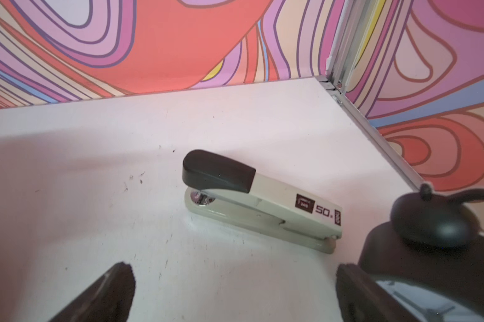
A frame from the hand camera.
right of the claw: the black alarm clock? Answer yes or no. yes
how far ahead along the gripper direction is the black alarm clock Close to 0.6 centimeters.
